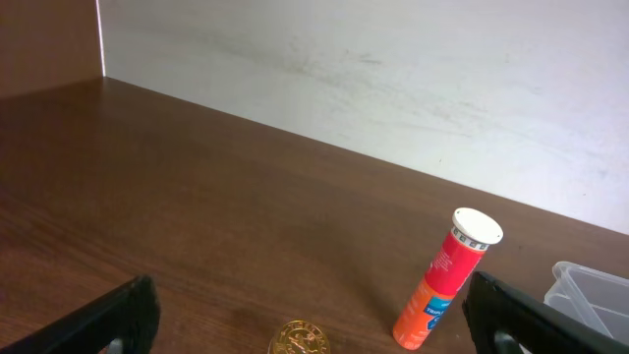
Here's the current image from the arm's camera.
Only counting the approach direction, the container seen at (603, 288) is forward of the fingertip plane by 13.3 cm.
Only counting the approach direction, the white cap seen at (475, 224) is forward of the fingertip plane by 10.8 cm.
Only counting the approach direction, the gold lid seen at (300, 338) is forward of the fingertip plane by 10.5 cm.
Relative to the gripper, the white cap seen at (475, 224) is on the right.
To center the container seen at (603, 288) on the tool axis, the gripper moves 25.0 cm to the right and 13.4 cm down.
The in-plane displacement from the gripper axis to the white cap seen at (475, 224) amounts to 10.8 cm to the right and 5.1 cm down.
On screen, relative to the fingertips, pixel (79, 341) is lower.
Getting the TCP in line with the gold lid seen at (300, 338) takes 1.2 cm to the left and 16.1 cm down.
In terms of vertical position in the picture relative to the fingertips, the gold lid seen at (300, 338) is further down.
